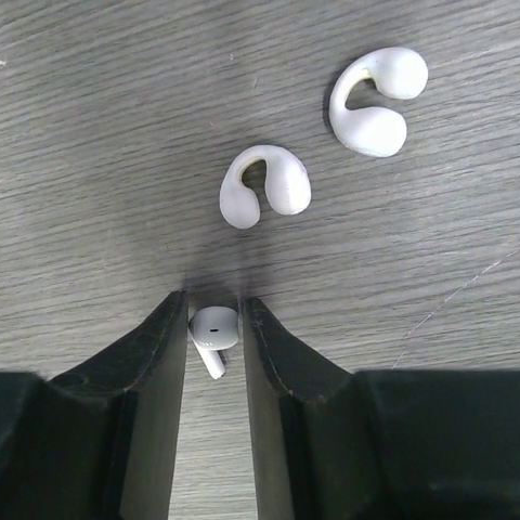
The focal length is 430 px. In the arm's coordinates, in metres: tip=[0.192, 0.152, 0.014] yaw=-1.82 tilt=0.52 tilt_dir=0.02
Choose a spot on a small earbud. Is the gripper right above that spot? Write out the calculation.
Small earbud: pixel (213, 327)
Where the gripper would land: (213, 310)
Offset right in the picture ≈ 0.001 m
Offset up in the picture ≈ -0.003 m
Picture right, in the arm's axes = (cos(yaw), sin(yaw)) = (cos(-1.82), sin(-1.82)) = (-0.247, -0.969)
Picture up, in the arm's axes = (-sin(yaw), cos(yaw)) = (0.969, -0.247)
Move = offset right × picture right + offset up × picture up = 0.001 × (-0.247, -0.969) + (-0.003) × (0.969, -0.247) = (-0.003, 0.000) m
New position = tip + move = (0.192, 0.152) + (-0.003, 0.000) = (0.189, 0.152) m
Distance to move = √((-0.003)² + 0.000²) = 0.003 m
Lined up (within 0.02 m)? 0.003 < 0.02, so yes
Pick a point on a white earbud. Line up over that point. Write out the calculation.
White earbud: pixel (373, 130)
Where the gripper would land: (213, 310)
Offset right in the picture ≈ 0.044 m
Offset up in the picture ≈ 0.062 m
Picture right, in the arm's axes = (cos(yaw), sin(yaw)) = (cos(-1.82), sin(-1.82)) = (-0.247, -0.969)
Picture up, in the arm's axes = (-sin(yaw), cos(yaw)) = (0.969, -0.247)
Move = offset right × picture right + offset up × picture up = 0.044 × (-0.247, -0.969) + 0.062 × (0.969, -0.247) = (0.049, -0.058) m
New position = tip + move = (0.192, 0.152) + (0.049, -0.058) = (0.241, 0.094) m
Distance to move = √(0.049² + (-0.058)²) = 0.076 m
Already lined up (within 0.02 m)? 0.076 ≥ 0.02, so no
